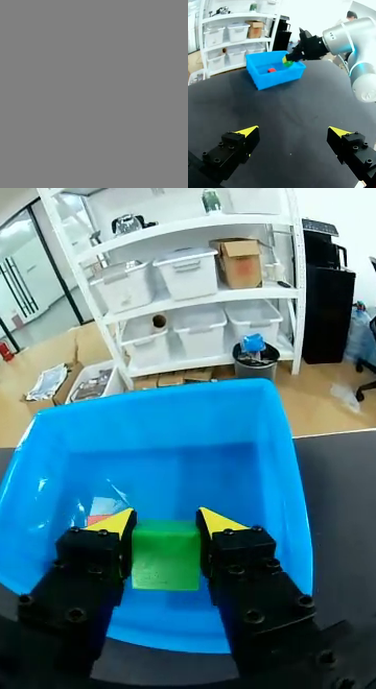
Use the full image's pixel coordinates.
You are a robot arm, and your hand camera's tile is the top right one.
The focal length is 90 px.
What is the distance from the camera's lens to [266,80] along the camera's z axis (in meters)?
0.331

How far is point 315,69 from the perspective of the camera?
1.866 feet

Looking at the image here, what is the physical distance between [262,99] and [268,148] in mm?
168

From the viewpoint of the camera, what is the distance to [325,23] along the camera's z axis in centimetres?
194.0

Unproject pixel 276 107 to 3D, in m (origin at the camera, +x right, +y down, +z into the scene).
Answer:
(-0.020, 0.045, 0.312)

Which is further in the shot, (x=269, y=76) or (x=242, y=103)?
(x=269, y=76)

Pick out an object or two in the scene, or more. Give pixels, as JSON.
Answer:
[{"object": "box", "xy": [273, 68]}]

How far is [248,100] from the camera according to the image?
0.307 meters

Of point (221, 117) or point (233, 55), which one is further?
point (233, 55)

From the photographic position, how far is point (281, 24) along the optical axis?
143.7 centimetres

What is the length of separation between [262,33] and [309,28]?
1406 millimetres

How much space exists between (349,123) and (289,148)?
0.285 m

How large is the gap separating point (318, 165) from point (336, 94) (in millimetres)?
368

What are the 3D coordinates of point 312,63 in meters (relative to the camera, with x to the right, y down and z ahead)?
(0.211, -0.216, 0.622)

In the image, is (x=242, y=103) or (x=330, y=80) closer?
(x=242, y=103)

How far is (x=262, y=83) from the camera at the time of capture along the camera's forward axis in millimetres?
333

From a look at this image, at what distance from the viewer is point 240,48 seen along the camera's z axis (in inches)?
52.83

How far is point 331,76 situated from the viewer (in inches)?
22.13
